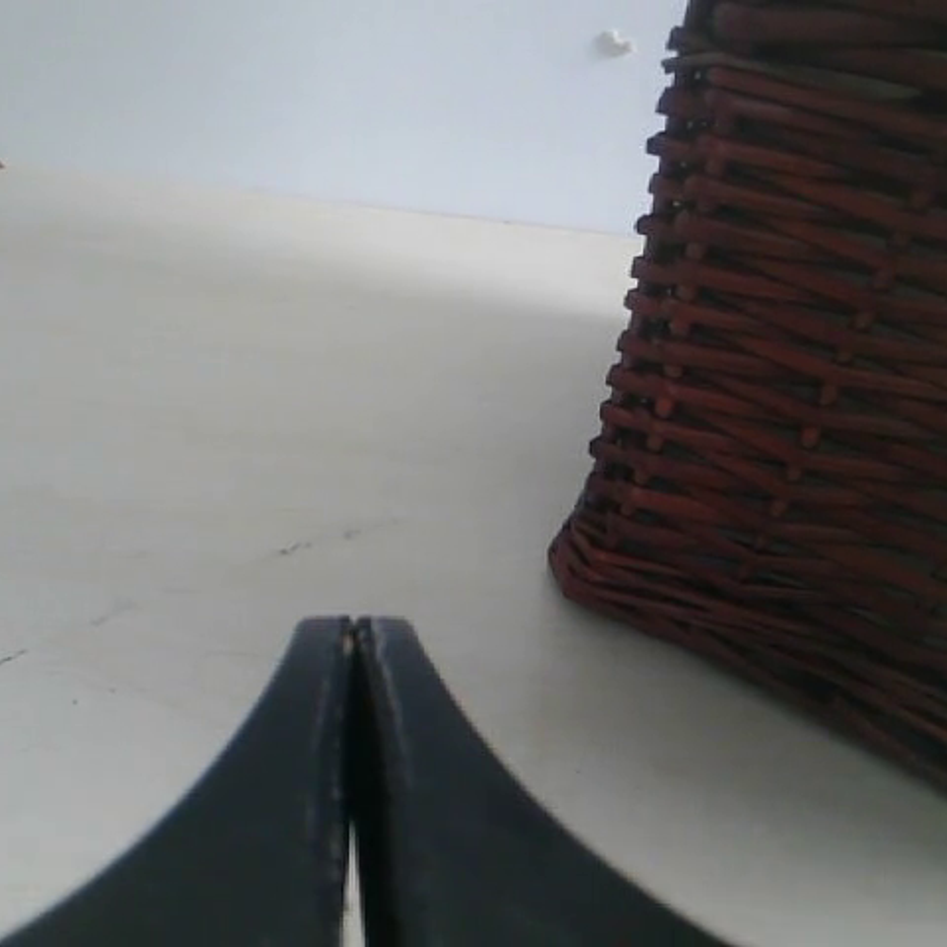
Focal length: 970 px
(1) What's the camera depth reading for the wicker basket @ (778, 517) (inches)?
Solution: 10.9 in.
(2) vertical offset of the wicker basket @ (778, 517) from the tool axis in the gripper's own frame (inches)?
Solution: Down: 1.9 in.
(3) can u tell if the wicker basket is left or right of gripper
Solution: Right.
